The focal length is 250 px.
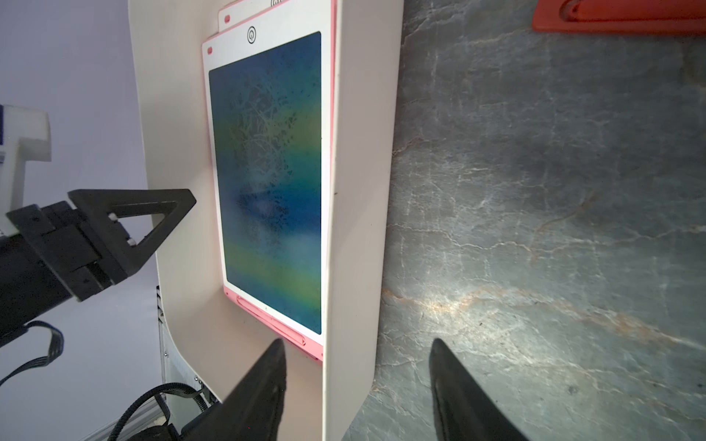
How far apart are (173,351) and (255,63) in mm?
583

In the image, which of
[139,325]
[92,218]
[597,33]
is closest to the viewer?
[597,33]

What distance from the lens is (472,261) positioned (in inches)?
6.23

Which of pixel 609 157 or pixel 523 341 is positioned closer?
pixel 609 157

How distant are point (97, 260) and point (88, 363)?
0.512 metres

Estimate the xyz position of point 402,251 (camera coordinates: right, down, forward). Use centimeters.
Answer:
(3.6, 2.5, 18.5)

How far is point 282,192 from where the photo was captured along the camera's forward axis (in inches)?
8.36

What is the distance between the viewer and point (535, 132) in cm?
13.1

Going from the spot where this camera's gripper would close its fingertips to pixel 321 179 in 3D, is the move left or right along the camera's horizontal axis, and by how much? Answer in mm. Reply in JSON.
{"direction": "left", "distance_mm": 26}

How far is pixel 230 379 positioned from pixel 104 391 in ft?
1.786

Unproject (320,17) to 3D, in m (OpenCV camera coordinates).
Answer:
(-0.024, -0.126, 0.168)

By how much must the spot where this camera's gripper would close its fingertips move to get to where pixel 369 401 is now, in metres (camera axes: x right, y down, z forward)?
(0.013, 0.107, 0.129)

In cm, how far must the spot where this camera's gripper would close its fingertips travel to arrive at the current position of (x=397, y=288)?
10.2

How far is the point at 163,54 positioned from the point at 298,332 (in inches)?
10.66

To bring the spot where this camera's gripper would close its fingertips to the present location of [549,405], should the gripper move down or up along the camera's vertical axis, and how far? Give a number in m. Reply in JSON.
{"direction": "down", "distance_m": 0.054}

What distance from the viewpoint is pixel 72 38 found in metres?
0.332

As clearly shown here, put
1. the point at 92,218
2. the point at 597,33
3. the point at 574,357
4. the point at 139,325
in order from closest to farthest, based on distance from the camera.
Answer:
the point at 597,33, the point at 574,357, the point at 92,218, the point at 139,325

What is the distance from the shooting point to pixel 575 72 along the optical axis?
0.119 meters

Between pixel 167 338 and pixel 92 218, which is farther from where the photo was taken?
pixel 167 338

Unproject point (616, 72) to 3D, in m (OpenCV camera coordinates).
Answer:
(0.119, -0.060, 0.112)

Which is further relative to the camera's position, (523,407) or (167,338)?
(167,338)

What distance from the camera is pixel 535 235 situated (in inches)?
5.41

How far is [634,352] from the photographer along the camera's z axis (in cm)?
12.1

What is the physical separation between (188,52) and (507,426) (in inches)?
13.21

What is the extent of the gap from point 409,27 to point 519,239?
14.1 centimetres

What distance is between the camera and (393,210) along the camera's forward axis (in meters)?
0.184

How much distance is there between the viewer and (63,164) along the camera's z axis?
36.2 cm
